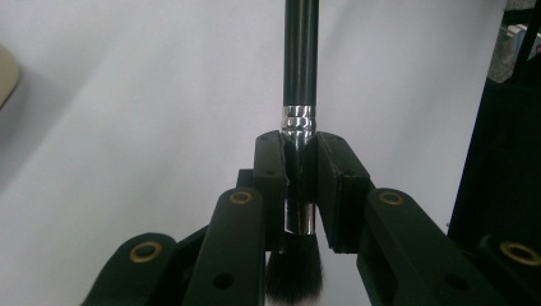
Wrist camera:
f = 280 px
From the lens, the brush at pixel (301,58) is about 8 centimetres away.
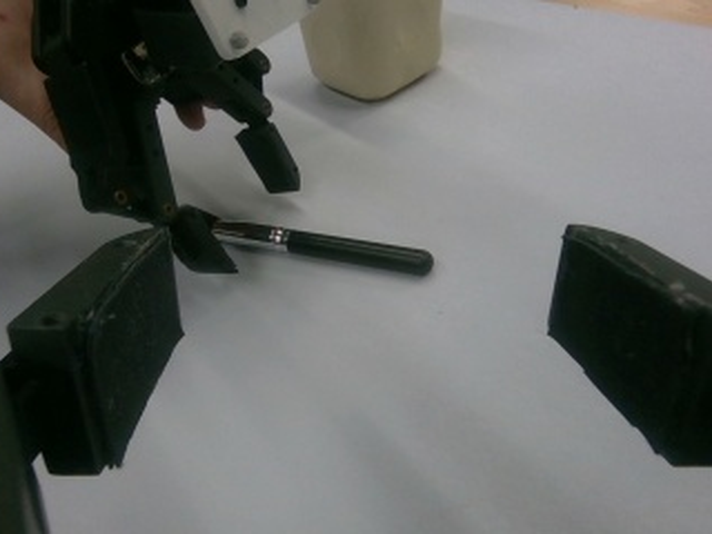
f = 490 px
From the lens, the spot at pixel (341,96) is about 36 centimetres away.
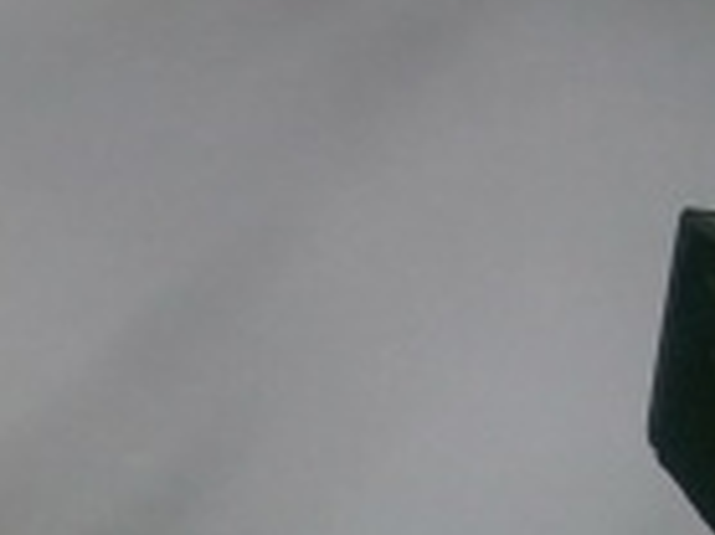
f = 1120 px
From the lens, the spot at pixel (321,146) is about 21 centimetres away.
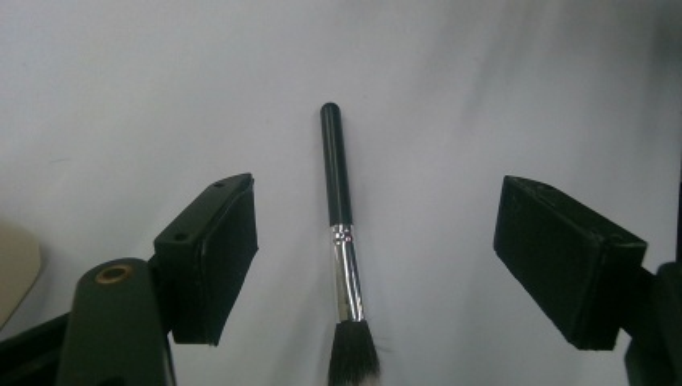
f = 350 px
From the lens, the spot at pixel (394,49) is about 23 centimetres away.
